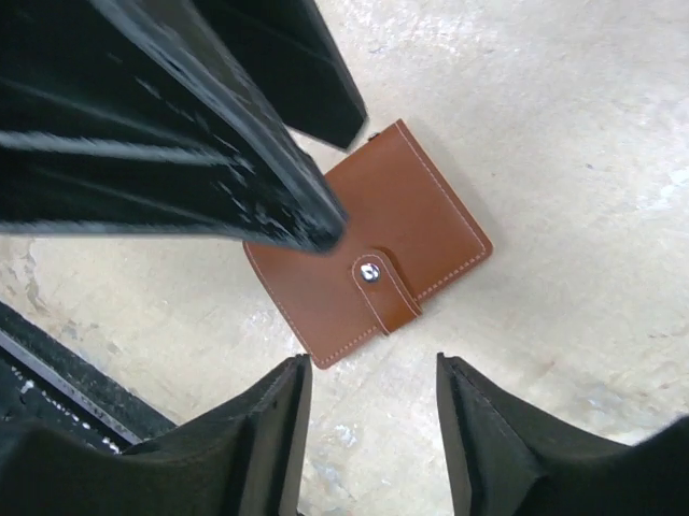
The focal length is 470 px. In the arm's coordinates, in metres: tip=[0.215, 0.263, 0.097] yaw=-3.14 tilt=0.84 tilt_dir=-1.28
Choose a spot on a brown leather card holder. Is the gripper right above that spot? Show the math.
Brown leather card holder: at (348, 292)
Spot straight below the gripper: (429, 314)
Gap right in the picture ≈ -0.037 m
Gap up in the picture ≈ 0.011 m
Picture right, in the arm's axes = (cos(yaw), sin(yaw)) = (cos(-3.14), sin(-3.14)) = (-1.000, -0.002)
Picture up, in the arm's axes = (-sin(yaw), cos(yaw)) = (0.002, -1.000)
Move = gap right × picture right + gap up × picture up = -0.037 × (-1.000, -0.002) + 0.011 × (0.002, -1.000) = (0.037, -0.011) m
Goal = tip + move = (0.215, 0.263) + (0.037, -0.011) = (0.252, 0.252) m
Length of the move = √(0.037² + (-0.011)²) = 0.039 m
Lined up (within 0.02 m)? 0.039 ≥ 0.02, so no
